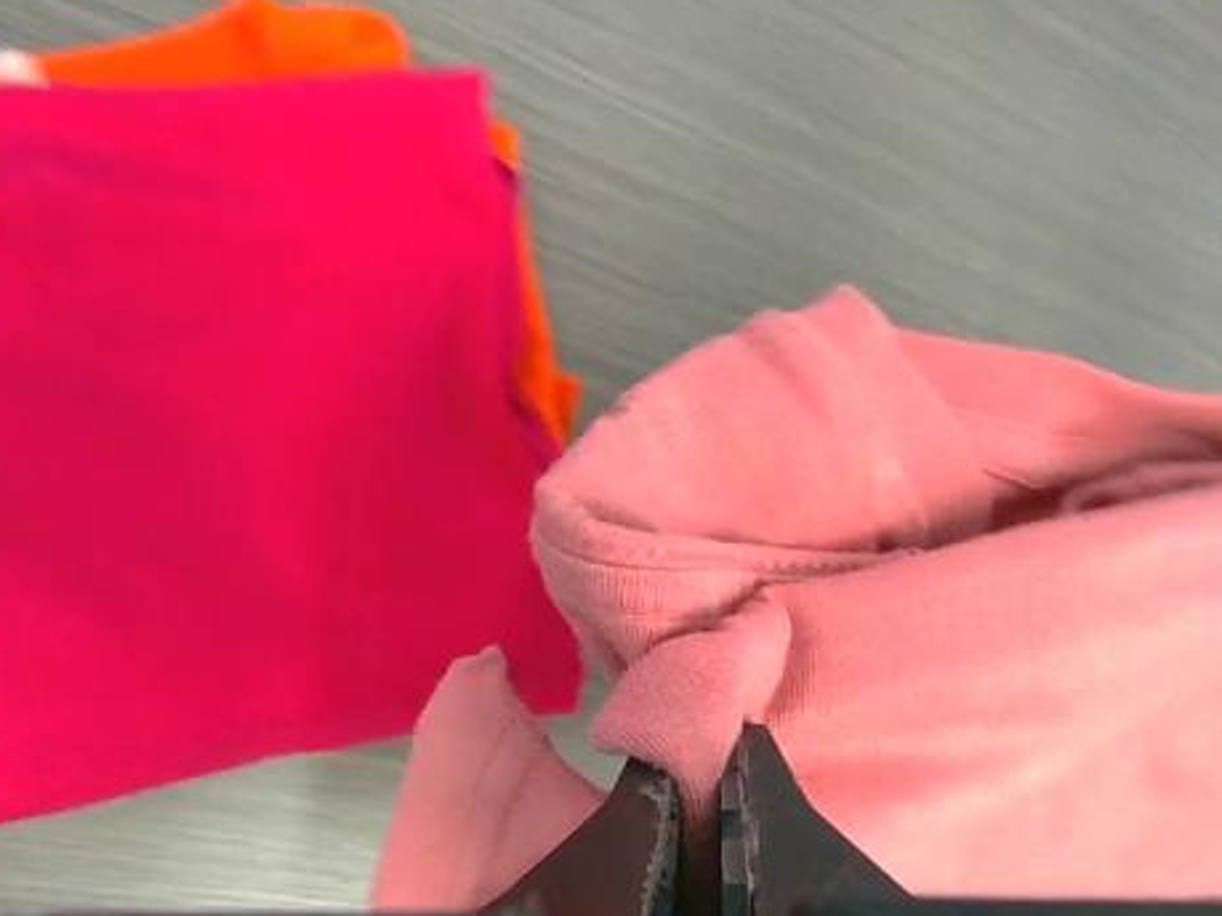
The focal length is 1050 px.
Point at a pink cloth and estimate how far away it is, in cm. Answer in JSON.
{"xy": [214, 459], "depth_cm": 31.8}
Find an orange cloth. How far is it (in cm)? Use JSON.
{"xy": [248, 41], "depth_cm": 34.4}
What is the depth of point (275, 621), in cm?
32.7
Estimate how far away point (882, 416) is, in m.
0.18
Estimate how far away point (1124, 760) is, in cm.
20.6
